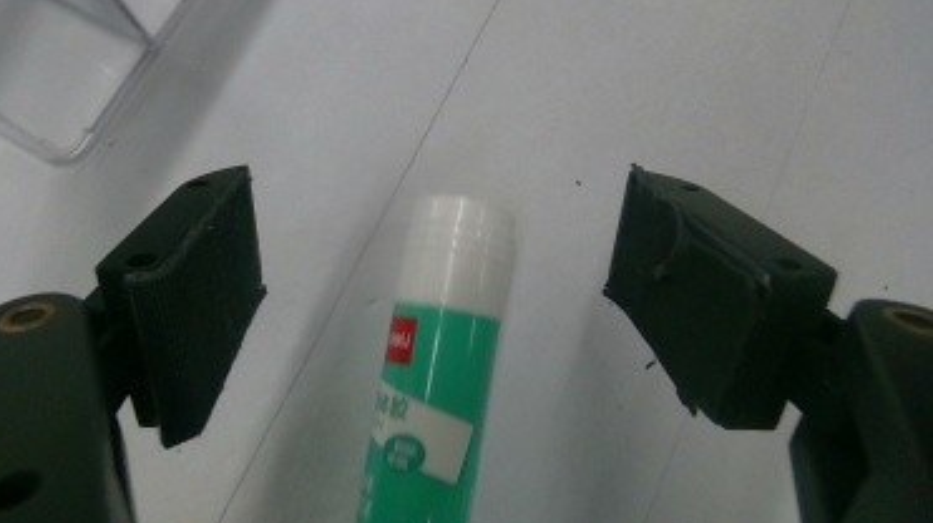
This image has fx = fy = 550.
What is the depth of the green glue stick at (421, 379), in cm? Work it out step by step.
True size: about 2.3 cm
Endpoints: (382, 373), (489, 391)
Size in pixels = sqrt((489 - 382)^2 + (391 - 373)^2) = 109 px
Depth = focal length * true size / size in pixels = 550 * 2.3 / 109 = 11.6 cm
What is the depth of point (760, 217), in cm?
14.6
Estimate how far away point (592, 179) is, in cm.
14.9
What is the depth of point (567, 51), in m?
0.156
